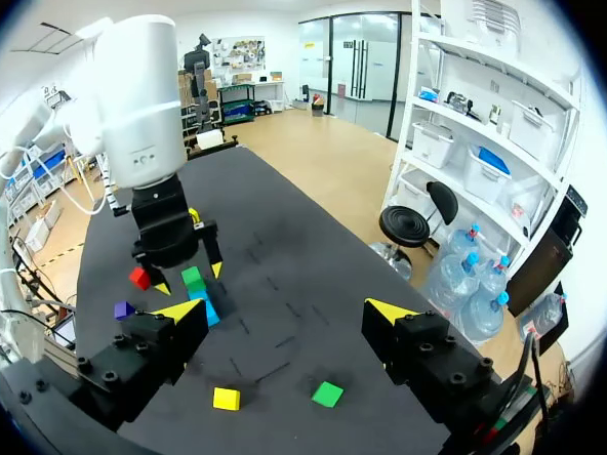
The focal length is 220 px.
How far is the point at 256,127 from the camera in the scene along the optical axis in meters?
3.235

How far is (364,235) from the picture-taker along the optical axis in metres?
1.571

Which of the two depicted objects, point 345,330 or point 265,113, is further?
point 265,113

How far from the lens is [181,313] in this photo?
0.262 feet

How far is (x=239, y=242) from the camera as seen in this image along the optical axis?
0.455 metres

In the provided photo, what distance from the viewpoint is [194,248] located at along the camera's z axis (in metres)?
0.225

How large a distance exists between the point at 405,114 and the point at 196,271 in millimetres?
1446

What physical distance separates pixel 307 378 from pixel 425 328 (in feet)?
0.890

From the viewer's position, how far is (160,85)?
14.0 cm

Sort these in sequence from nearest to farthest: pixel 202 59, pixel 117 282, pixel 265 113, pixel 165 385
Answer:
pixel 165 385, pixel 117 282, pixel 202 59, pixel 265 113

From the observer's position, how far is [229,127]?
3290 mm

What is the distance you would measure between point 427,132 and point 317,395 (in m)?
1.413

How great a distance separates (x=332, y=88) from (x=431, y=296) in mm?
3921

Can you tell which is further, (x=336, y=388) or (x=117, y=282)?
(x=117, y=282)

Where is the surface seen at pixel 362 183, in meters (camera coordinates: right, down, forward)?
(0.588, -0.432, 2.074)

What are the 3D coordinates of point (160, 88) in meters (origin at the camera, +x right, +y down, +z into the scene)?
(-0.135, -0.135, 0.142)

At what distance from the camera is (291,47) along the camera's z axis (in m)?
3.407

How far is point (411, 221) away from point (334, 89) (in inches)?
136.30

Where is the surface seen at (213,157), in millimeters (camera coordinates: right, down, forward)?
(-347, -275, 762)

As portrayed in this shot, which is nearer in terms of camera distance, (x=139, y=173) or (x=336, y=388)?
(x=139, y=173)

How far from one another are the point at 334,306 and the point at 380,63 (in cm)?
359.9

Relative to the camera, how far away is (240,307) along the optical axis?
0.343 meters

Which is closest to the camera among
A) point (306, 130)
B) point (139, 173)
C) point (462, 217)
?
point (139, 173)
